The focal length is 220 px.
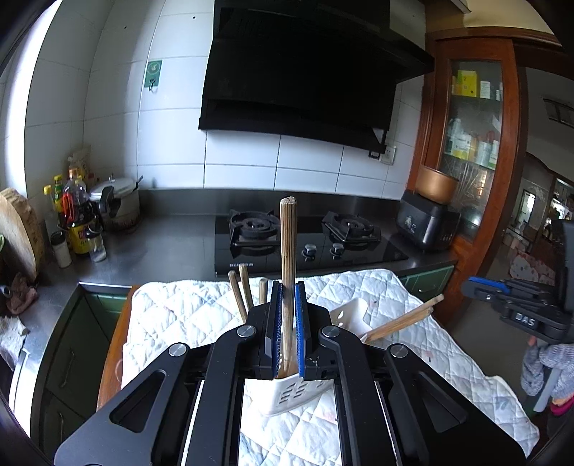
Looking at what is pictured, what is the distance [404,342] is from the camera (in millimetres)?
413

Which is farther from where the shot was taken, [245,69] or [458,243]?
[458,243]

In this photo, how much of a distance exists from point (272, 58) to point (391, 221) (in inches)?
41.74

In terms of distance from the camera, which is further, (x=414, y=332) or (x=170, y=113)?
(x=170, y=113)

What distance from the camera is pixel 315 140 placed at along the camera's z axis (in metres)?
1.000

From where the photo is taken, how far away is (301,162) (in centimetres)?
103.5

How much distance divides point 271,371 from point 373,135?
117.8cm

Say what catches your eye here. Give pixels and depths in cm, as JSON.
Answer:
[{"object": "white slotted utensil holder", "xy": [298, 393], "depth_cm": 24.6}, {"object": "wooden chopstick", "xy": [288, 244], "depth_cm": 10.9}]

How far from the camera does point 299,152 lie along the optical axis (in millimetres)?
1007

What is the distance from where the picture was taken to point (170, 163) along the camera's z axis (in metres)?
0.855

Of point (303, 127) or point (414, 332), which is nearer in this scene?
point (414, 332)

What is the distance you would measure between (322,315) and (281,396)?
0.221 meters

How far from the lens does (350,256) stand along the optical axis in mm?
806

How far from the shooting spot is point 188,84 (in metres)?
0.721

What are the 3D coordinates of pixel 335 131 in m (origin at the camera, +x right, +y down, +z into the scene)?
(0.211, -0.467, 0.938)

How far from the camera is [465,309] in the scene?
3.194 ft

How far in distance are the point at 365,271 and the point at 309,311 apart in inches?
25.06

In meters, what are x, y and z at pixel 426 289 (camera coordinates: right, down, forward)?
(0.646, 0.273, 0.881)
